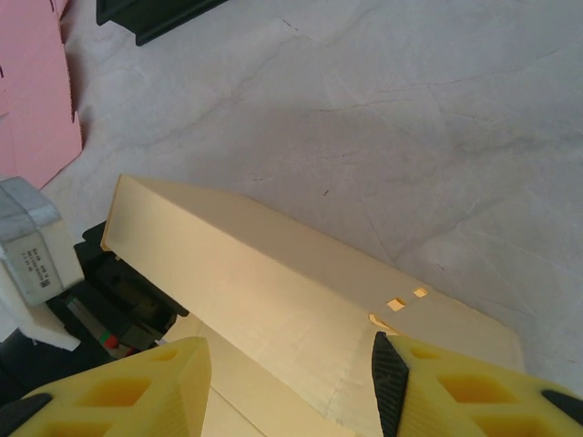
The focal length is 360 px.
Judging from the image, how far is the surface at (x=118, y=211) from the white label at (x=32, y=255)?
About 49 millimeters.
How far away does the white label at (x=32, y=255) sit from the point where this was shot?
About 140 millimeters.
distance camera the surface at (x=27, y=15)
About 469 millimeters.
From where this photo was taken, how far away is the surface at (x=434, y=153)?
About 200 millimeters.
Measure the surface at (x=541, y=390) to the surface at (x=187, y=234), straight line.
About 133 millimeters.
How far off is the surface at (x=187, y=234) from whoever took this picture?
About 158 millimeters.
Say whether the surface at (x=118, y=211) is located less than 82 millimeters from the camera that shot this. Write 1 for yes and 0 for no.
0
Estimate how far from the lens the surface at (x=36, y=382) is.
About 169 millimeters.
